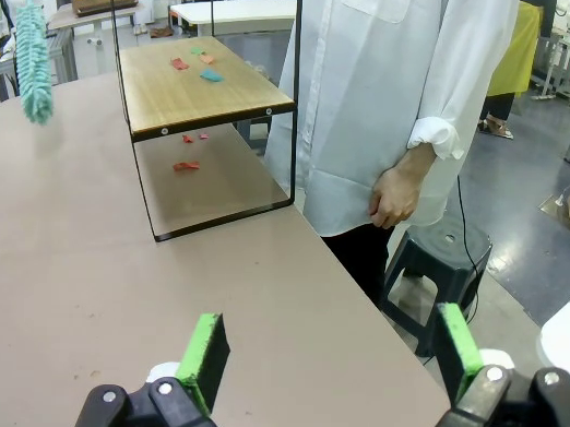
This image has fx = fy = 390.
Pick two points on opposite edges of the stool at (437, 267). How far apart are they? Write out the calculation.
Real span ≈ 45.0 cm
Edge pixels: (408, 331), (460, 219)
Span in the image = sqrt((460 - 408)^2 + (331 - 219)^2) = 123 px
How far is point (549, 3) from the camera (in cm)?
219.4
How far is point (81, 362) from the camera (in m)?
0.35
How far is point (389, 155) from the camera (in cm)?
69.8
